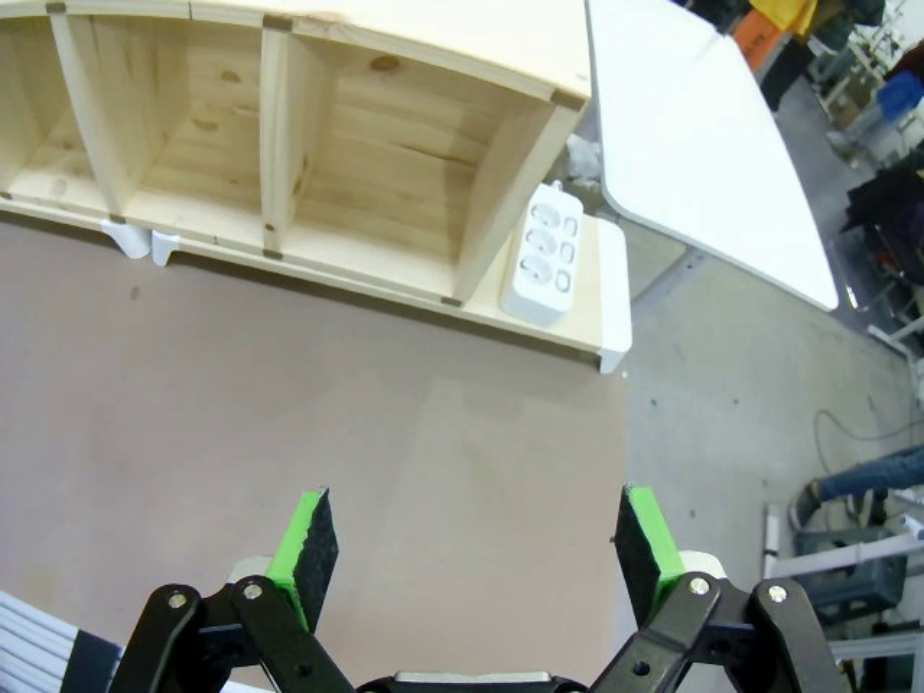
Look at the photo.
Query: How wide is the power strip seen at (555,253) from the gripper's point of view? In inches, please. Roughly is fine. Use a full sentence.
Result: In reality, the power strip seen at (555,253) is 3 in wide.
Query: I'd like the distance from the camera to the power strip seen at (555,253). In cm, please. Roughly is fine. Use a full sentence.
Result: The camera is separated from the power strip seen at (555,253) by 57 cm.
